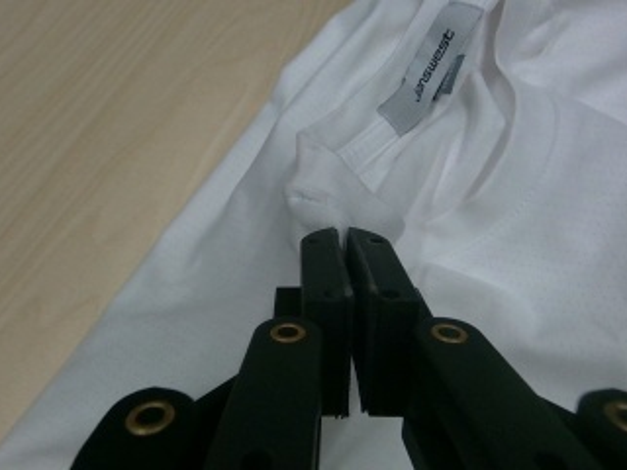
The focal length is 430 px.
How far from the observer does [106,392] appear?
0.455ft

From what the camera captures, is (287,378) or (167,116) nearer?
(287,378)

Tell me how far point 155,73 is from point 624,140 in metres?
0.213

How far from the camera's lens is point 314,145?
16.5 centimetres

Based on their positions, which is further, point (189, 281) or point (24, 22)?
point (24, 22)

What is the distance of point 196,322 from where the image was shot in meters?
0.153

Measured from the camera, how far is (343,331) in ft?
0.265

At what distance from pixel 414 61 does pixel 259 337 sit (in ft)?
0.520

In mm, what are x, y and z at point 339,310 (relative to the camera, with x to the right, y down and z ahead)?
(5, 14, 80)

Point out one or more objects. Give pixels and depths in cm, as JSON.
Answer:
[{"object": "T-shirt", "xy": [563, 243], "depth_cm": 15.3}, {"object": "collar label", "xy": [426, 73], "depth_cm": 18.5}]

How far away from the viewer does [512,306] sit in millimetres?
139

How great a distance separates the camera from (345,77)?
19.2cm

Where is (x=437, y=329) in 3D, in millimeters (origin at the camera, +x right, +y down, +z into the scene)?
(21, 16, 74)

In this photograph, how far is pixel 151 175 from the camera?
186 millimetres

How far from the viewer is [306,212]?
0.144 m

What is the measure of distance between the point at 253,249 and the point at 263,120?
6.3 cm

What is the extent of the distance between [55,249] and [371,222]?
12.9cm

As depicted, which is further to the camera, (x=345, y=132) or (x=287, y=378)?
(x=345, y=132)
